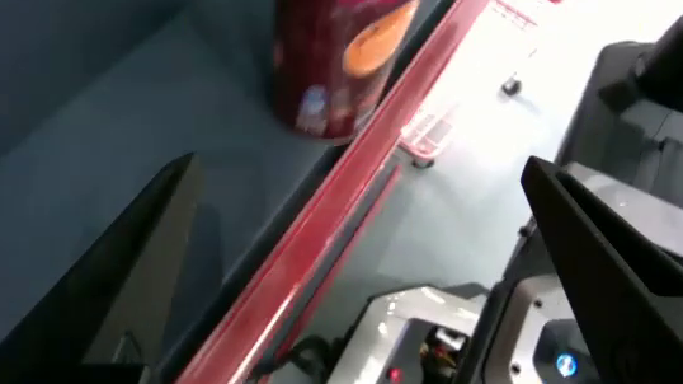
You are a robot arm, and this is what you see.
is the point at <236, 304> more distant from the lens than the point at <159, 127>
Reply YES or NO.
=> NO
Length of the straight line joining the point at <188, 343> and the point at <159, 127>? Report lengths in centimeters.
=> 11.9 cm
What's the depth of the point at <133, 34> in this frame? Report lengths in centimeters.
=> 25.4 cm
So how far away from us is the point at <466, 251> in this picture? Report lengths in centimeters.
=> 136.1 cm
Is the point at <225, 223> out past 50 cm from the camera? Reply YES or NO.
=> NO
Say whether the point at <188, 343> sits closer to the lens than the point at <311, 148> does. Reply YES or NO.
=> YES
